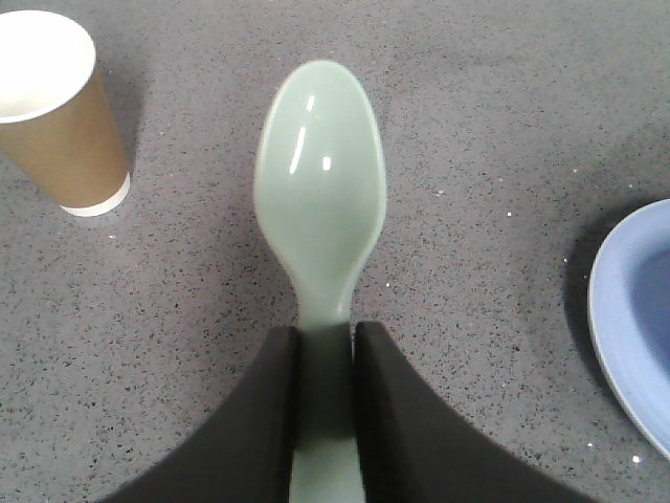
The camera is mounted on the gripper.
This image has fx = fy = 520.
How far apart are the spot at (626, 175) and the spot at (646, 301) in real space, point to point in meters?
0.122 m
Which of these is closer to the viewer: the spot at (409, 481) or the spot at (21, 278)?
the spot at (409, 481)
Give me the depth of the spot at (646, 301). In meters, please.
0.381 m
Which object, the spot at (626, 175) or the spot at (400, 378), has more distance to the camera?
the spot at (626, 175)
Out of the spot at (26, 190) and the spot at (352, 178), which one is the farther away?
the spot at (26, 190)
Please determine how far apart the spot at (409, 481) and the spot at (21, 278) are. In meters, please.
0.392 m
